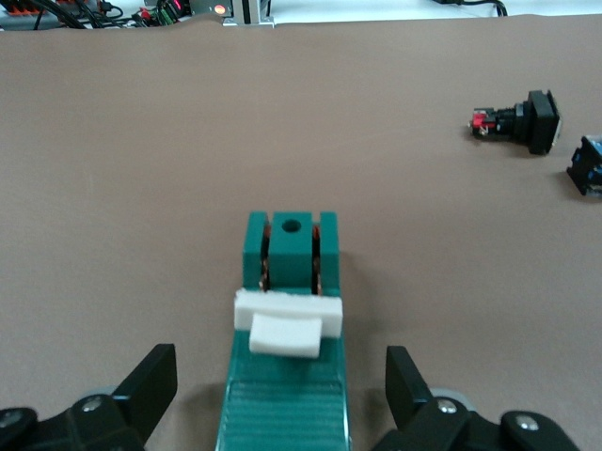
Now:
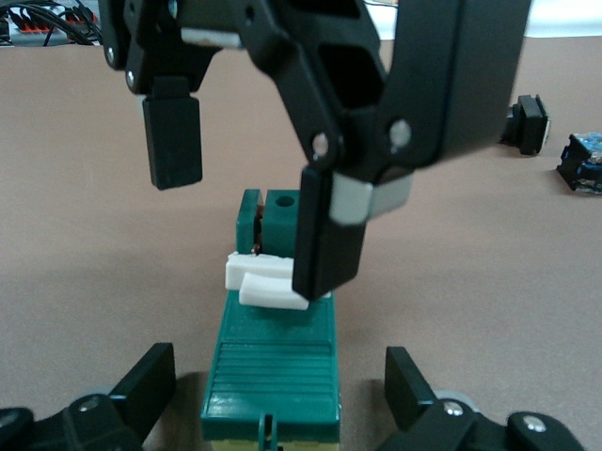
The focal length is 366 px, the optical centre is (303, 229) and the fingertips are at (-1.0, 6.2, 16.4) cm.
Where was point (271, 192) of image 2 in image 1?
[277, 214]
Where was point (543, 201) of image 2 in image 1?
[551, 207]
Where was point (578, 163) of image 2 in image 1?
[590, 167]
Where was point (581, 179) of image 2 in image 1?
[592, 185]
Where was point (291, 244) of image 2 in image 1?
[298, 273]
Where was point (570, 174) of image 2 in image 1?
[581, 178]
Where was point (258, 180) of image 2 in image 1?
[262, 193]
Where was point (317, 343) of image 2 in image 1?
[327, 381]
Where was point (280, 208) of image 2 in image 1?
[287, 234]
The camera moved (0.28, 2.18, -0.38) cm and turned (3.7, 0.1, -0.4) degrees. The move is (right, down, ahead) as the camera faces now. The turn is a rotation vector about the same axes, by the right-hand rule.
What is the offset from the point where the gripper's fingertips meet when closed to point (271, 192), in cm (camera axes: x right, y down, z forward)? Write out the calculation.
In image 1: (277, 214)
Lens distortion: small
Without the rotation = (277, 214) rotated by (-3.7, -0.1, 0.4) degrees = (276, 237)
Shift in y = 237 − 192 = 45 px
Pixels from centre = 237 − 229 = 8 px
Depth = (focal length × move down − pixels from centre × move ahead) ÷ shift = (366 × 2.18 − 8 × (-0.38)) ÷ 45 = (797.88 − (-3.04)) ÷ 45 = 800.92 ÷ 45 = 17.8 cm
Right of the camera = (x − centre x) × depth ÷ focal length = (271 − 303) × 17.8 ÷ 366 = -1.6 cm
Down from the camera = (y − centre y) × depth ÷ focal length = (192 − 229) × 17.8 ÷ 366 = -1.8 cm
From the fingertips = (right, down, depth) − fingertips = (-1.6, -1.8, 17.8) − (-1.0, 6.2, 16.4) = (-0.6, -8.0, 1.4) cm
Would the fingertips close on that exact spot? no
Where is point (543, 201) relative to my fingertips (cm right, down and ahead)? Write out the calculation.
In image 1: (551, 207)
Lens distortion: small
Without the rotation = (551, 207) rotated by (-3.7, -0.1, 0.4) degrees = (550, 232)
Shift in y = 232 − 201 = 31 px
Pixels from centre = 232 − 229 = 3 px
Depth = (focal length × move down − pixels from centre × move ahead) ÷ shift = (366 × 2.18 − 3 × (-0.38)) ÷ 31 = (797.88 − (-1.14)) ÷ 31 = 799.02 ÷ 31 = 25.8 cm
Right of the camera ≈ 17.1 cm
Down from the camera ≈ -2.0 cm
From the fingertips = (right, down, depth) − fingertips = (17.1, -2.0, 25.8) − (-1.0, 6.2, 16.4) = (18.1, -8.2, 9.4) cm
Would the fingertips close on that exact spot? no
